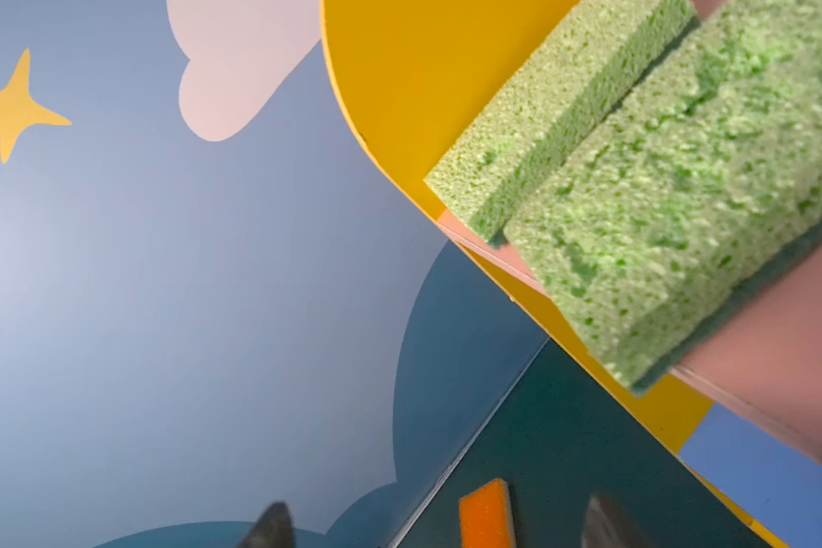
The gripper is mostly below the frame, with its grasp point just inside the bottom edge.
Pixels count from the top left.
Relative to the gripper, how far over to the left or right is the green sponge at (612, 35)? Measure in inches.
Should be 2.9 in to the right.
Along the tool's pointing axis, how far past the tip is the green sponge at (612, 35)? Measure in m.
Roughly 0.143 m.
